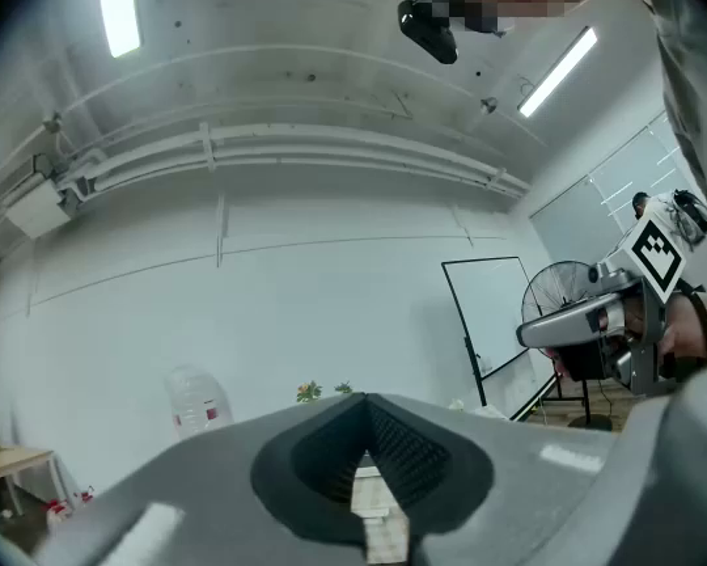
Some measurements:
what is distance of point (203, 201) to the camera 149.4 cm
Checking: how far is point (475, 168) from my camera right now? 182.4 cm
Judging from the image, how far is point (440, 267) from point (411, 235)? 42.6 cm
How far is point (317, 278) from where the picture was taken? 145.8 cm
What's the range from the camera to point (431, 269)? 175.9 cm
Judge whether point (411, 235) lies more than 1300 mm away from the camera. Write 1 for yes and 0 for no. 1
